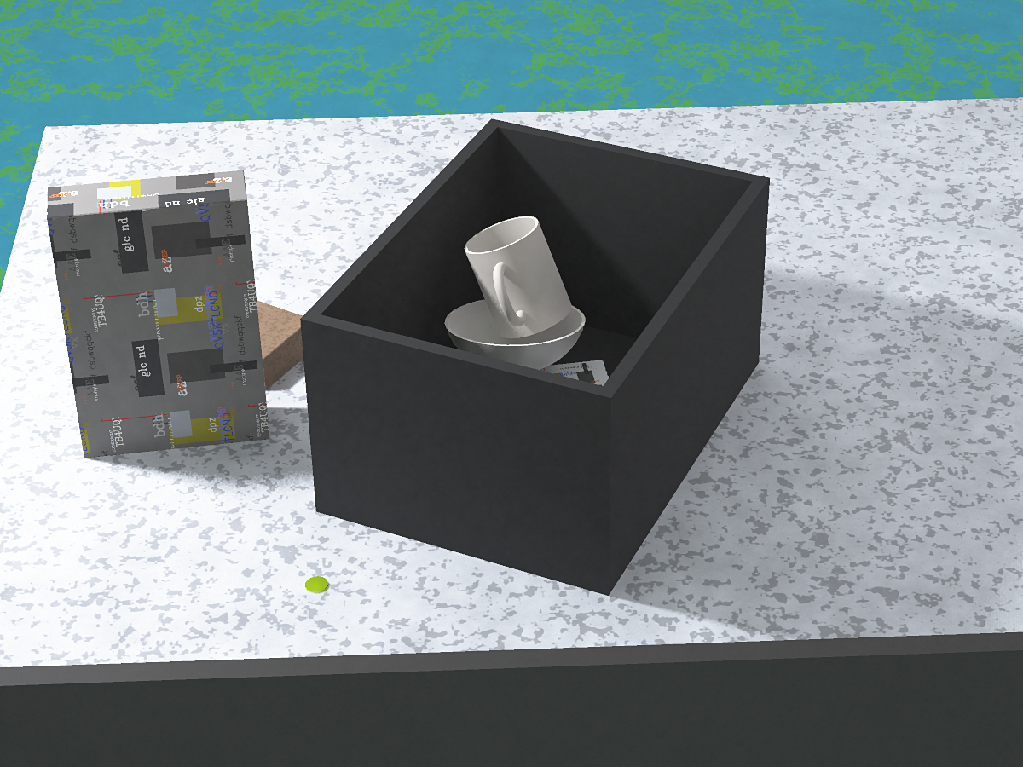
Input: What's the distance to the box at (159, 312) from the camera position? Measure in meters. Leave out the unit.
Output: 2.1
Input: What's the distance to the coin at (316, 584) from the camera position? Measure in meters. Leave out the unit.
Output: 2.1
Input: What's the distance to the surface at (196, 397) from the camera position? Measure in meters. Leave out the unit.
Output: 2.2
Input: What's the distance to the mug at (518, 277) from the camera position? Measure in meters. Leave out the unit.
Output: 2.2
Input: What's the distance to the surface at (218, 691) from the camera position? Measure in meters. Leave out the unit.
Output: 1.7
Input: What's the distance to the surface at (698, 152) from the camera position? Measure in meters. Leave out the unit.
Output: 2.7
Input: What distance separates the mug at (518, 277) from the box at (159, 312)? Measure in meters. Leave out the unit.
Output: 0.3
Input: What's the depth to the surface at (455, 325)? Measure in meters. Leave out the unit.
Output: 2.2
